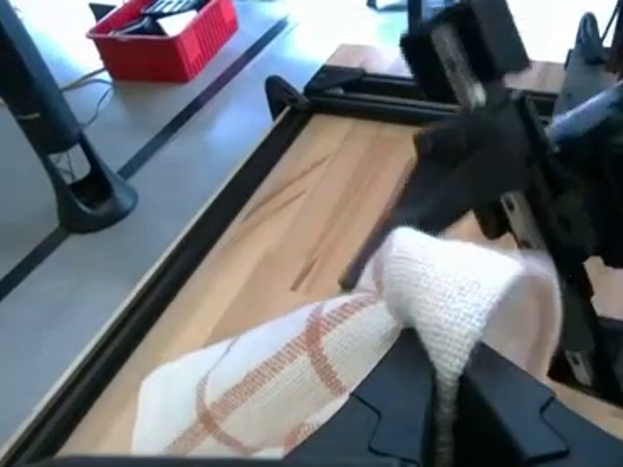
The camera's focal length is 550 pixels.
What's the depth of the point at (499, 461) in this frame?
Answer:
6.2 centimeters
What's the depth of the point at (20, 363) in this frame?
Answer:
152.4 centimeters
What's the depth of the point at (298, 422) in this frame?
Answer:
12.6 centimeters
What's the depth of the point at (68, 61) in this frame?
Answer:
292.6 centimeters
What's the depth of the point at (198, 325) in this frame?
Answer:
47.6 centimeters
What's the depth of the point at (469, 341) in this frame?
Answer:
8.7 centimeters
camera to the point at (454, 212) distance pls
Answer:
20.1 centimeters
